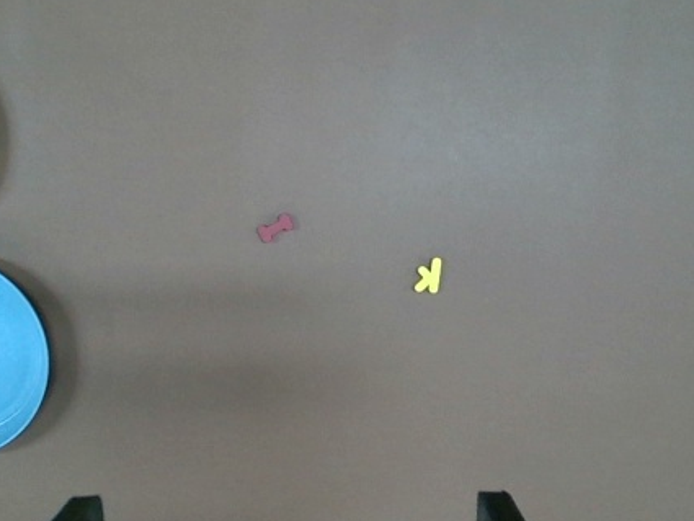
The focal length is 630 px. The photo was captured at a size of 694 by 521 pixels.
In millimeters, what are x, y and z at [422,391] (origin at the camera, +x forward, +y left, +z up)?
(610, -72, -126)

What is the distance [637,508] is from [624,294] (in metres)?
0.21

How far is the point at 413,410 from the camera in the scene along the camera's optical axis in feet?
2.01

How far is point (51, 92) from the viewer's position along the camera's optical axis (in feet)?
1.92

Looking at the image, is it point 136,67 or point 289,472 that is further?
point 289,472

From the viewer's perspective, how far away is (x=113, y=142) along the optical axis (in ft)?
1.93

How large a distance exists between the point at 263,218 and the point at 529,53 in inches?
11.25

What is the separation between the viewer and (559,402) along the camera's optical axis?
0.61m

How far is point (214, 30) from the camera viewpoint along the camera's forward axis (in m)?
0.58

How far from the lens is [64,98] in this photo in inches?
23.04

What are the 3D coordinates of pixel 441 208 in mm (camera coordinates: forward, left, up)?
(592, -88, 48)

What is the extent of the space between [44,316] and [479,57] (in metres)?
0.48

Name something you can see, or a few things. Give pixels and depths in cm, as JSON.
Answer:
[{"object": "yellow letter", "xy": [428, 275], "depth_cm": 59.3}, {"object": "red letter", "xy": [275, 227], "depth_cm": 59.1}]

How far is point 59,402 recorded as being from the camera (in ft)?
2.02

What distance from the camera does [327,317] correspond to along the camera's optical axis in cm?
60.4

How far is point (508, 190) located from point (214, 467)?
392mm
